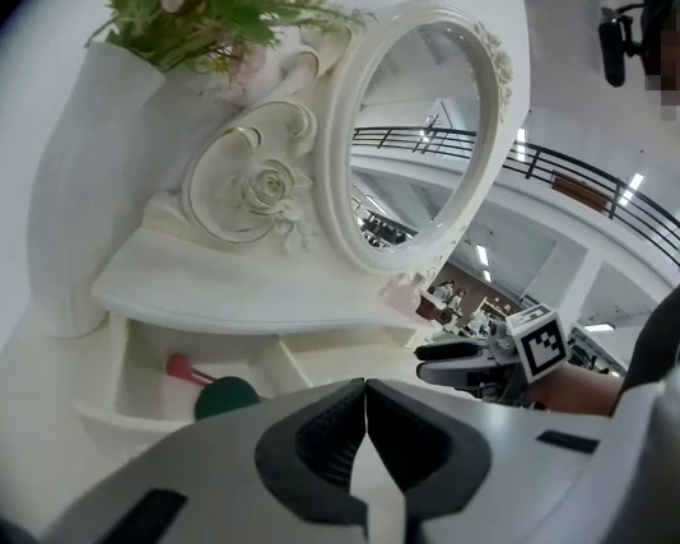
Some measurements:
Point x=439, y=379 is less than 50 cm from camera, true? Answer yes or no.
Yes
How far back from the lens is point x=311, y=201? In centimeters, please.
27.0
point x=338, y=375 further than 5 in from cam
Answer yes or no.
Yes
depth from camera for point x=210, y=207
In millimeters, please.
199
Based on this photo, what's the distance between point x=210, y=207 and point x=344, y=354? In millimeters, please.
306
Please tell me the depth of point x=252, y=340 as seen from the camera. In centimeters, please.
19.7
